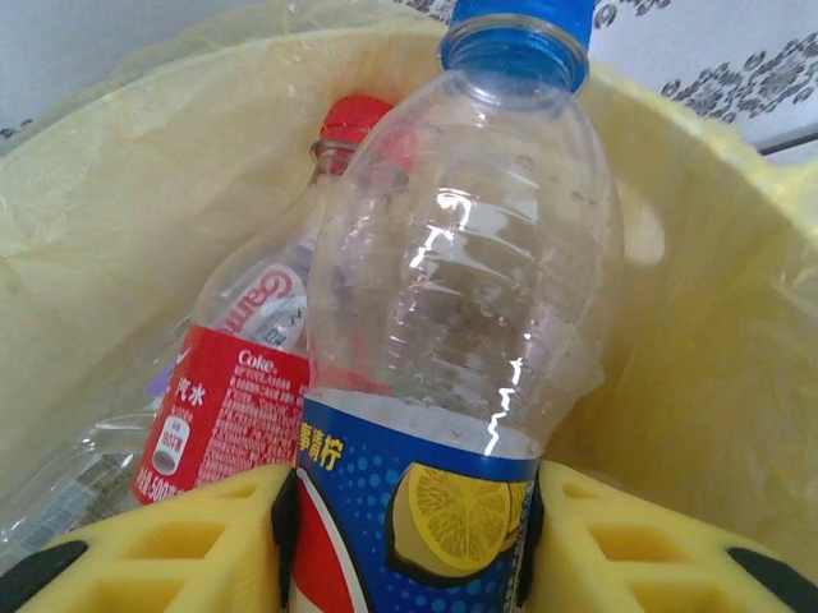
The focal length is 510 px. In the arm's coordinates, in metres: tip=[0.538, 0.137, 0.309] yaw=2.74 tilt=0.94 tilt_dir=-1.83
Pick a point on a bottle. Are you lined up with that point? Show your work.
Bottle: at (467, 296)
Where the gripper would land, going straight down: (404, 494)
Gap right in the image ≈ 0.015 m
Gap up in the image ≈ 0.029 m
Image right, in the arm's axes = (cos(yaw), sin(yaw)) = (cos(2.74), sin(2.74)) = (-0.920, 0.391)
Image up, in the arm's axes = (-sin(yaw), cos(yaw)) = (-0.391, -0.920)
Move = gap right × image right + gap up × image up = 0.015 × (-0.920, 0.391) + 0.029 × (-0.391, -0.920) = (-0.025, -0.021) m
New position = tip + move = (0.538, 0.137) + (-0.025, -0.021) = (0.513, 0.116) m
Length of the move = √((-0.025)² + (-0.021)²) = 0.033 m
Lined up (within 0.02 m)? 0.033 ≥ 0.02, so no
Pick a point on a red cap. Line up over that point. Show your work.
Red cap: at (355, 114)
Where the gripper would land, going straight down: (404, 494)
Gap right in the image ≈ -0.020 m
Gap up in the image ≈ 0.121 m
Image right, in the arm's axes = (cos(yaw), sin(yaw)) = (cos(2.74), sin(2.74)) = (-0.920, 0.391)
Image up, in the arm's axes = (-sin(yaw), cos(yaw)) = (-0.391, -0.920)
Move = gap right × image right + gap up × image up = -0.020 × (-0.920, 0.391) + 0.121 × (-0.391, -0.920) = (-0.029, -0.119) m
New position = tip + move = (0.538, 0.137) + (-0.029, -0.119) = (0.509, 0.018) m
Length of the move = √((-0.029)² + (-0.119)²) = 0.122 m
Lined up before moving (within 0.02 m)? 0.122 ≥ 0.02, so no
